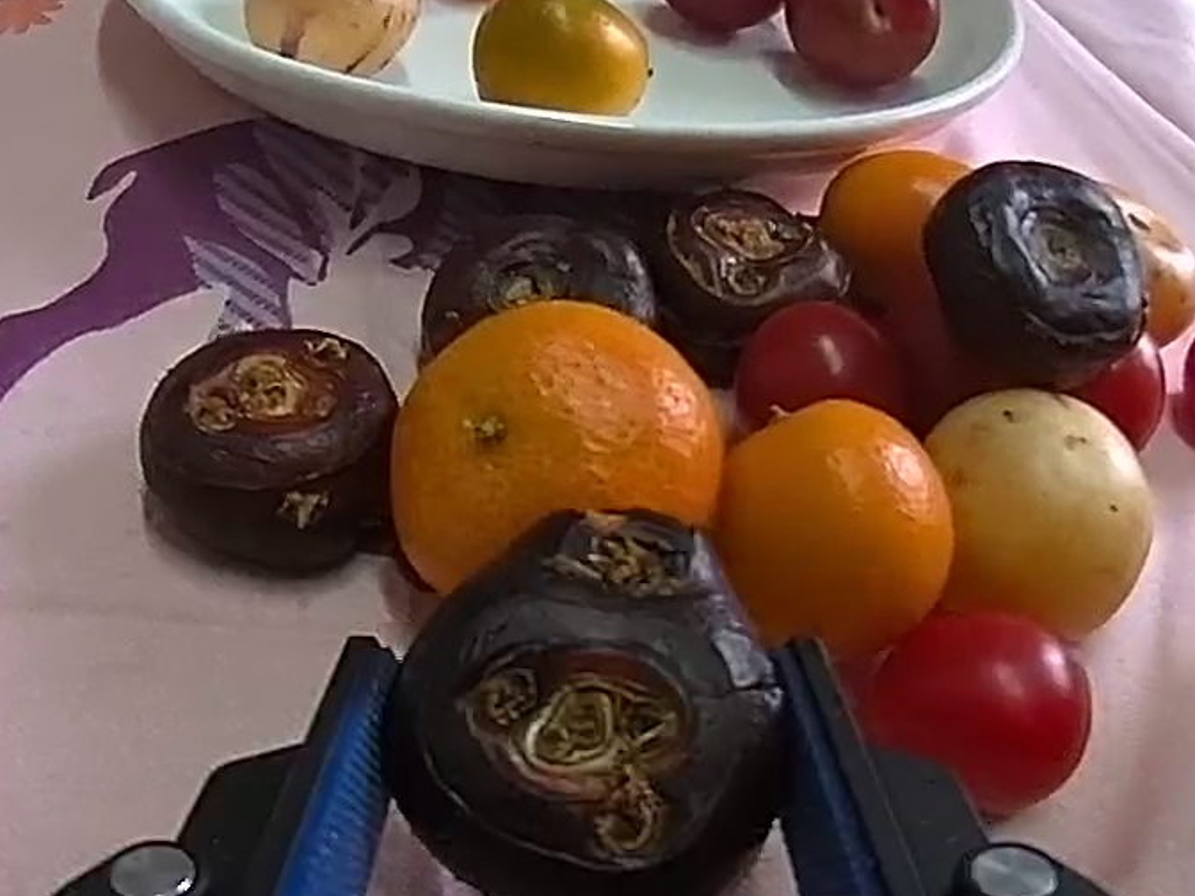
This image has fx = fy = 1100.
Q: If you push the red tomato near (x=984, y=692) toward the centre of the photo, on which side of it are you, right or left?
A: Right
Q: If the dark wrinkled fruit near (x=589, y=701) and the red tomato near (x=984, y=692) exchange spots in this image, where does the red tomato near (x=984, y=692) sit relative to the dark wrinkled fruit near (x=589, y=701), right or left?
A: Left
